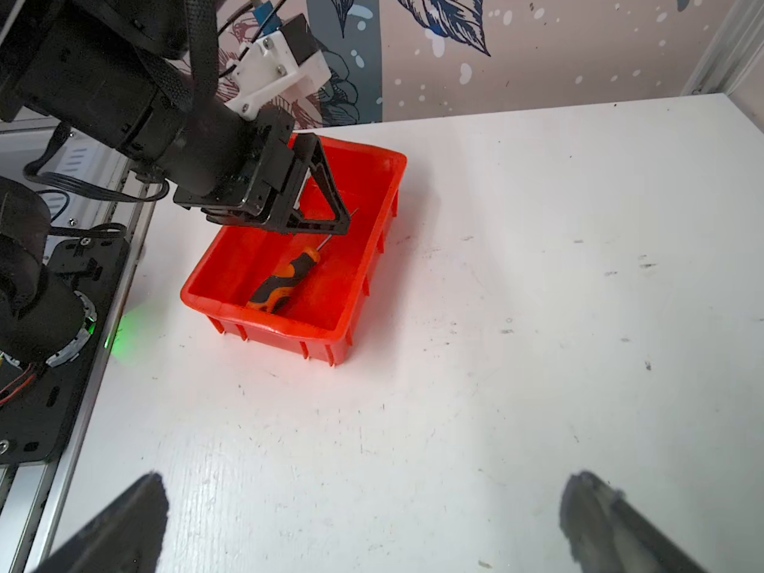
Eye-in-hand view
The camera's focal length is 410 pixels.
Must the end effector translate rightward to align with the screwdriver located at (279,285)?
No
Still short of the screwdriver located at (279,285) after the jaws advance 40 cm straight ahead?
No
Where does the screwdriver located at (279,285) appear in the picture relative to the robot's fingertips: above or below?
Above
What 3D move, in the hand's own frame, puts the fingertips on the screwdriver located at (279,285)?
7.1 cm to the left, 8.3 cm down, 23.4 cm forward
